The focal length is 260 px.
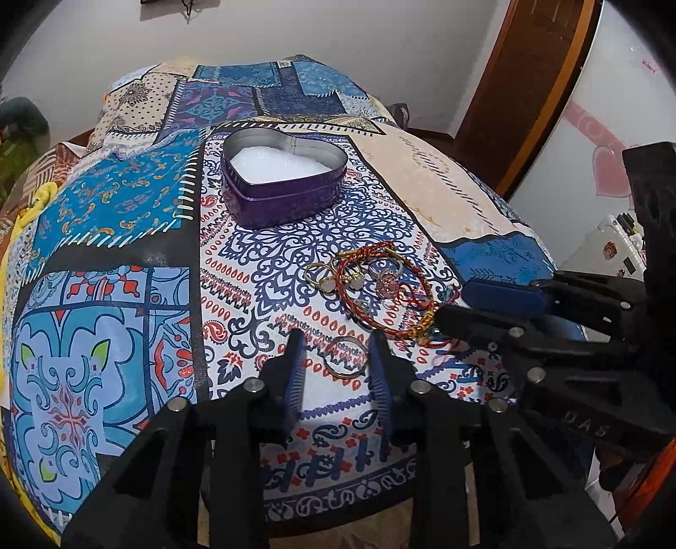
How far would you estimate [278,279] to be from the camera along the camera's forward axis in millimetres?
143

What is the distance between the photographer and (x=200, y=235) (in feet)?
0.53

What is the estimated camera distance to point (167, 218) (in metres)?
0.16

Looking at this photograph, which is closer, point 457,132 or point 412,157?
point 412,157

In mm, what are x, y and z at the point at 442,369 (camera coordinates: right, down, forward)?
(52, 49, 118)

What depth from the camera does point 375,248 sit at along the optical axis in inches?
6.72

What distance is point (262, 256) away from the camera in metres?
0.15

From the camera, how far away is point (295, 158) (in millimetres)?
203

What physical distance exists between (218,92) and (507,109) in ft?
6.13

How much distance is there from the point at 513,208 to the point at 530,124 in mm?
791

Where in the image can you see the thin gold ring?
(345, 356)

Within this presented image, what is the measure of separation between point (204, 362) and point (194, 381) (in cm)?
1.2

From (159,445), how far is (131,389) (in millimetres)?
70

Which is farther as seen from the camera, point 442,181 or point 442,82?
point 442,82

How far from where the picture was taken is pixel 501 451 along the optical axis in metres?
0.05

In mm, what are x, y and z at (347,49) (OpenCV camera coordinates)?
(52, -1308, 1109)

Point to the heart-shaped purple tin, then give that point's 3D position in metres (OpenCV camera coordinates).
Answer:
(284, 186), at (-0.033, -0.052, 0.151)

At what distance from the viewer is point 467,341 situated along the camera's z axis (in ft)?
0.36

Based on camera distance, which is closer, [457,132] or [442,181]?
[442,181]
